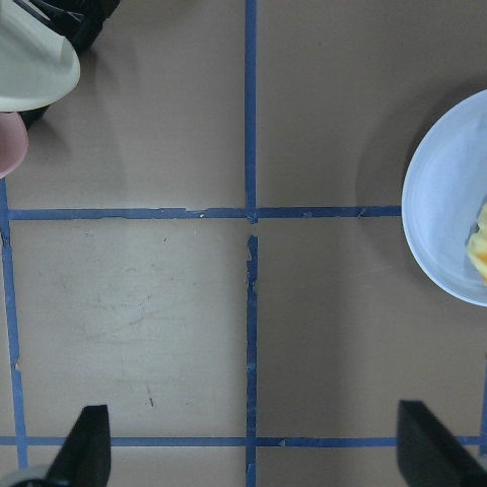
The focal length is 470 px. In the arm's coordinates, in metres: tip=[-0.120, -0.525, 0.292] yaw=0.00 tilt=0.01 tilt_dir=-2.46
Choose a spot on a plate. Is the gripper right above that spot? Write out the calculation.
Plate: pixel (459, 156)
Spot straight below the gripper: (231, 266)
Offset right in the image ~ 0.214 m
Offset up in the image ~ 0.101 m
Image right, in the arm's axes = (cos(yaw), sin(yaw)) = (cos(0.00), sin(0.00)) = (1.000, 0.000)
Image up, in the arm's axes = (-sin(yaw), cos(yaw)) = (0.000, 1.000)
Move = offset right * image right + offset up * image up = 0.214 * (1.000, 0.000) + 0.101 * (0.000, 1.000) = (0.214, 0.101) m
Goal = tip + move = (-0.120, -0.525) + (0.214, 0.101) = (0.094, -0.424) m
Length of the move = sqrt(0.214**2 + 0.101**2) = 0.237 m
Lined up (within 0.02 m)? 0.237 >= 0.02, so no
